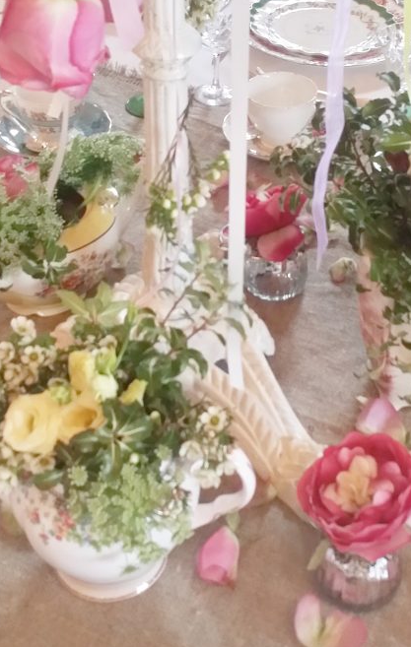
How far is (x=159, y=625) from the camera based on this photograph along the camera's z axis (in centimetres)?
65

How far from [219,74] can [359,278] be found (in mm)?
501

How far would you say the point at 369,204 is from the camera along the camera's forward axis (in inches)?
27.8

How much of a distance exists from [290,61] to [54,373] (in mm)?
680

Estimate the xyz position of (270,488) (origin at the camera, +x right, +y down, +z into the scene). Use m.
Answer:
(0.06, 0.14, 0.74)

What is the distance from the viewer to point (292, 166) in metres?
0.76

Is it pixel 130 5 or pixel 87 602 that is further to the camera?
pixel 87 602

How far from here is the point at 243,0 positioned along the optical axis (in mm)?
527

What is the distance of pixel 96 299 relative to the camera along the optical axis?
606mm

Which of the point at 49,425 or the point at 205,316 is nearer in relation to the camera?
the point at 49,425

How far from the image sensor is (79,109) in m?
1.12

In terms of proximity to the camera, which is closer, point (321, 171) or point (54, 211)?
point (321, 171)

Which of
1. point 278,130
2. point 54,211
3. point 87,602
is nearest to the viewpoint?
point 87,602

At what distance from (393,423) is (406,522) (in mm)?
157

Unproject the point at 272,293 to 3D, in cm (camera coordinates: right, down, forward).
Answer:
(7, -3, 91)

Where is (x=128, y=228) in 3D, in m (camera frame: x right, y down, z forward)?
(-0.09, -0.11, 0.99)

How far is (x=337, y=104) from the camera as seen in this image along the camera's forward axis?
55 centimetres

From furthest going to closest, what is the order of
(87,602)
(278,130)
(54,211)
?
(278,130) > (54,211) > (87,602)

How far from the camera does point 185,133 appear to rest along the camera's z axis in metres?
0.67

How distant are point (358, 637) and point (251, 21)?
86cm

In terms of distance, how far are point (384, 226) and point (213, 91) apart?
0.53 m

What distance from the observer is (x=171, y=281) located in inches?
28.5

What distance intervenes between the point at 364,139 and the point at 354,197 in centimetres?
6
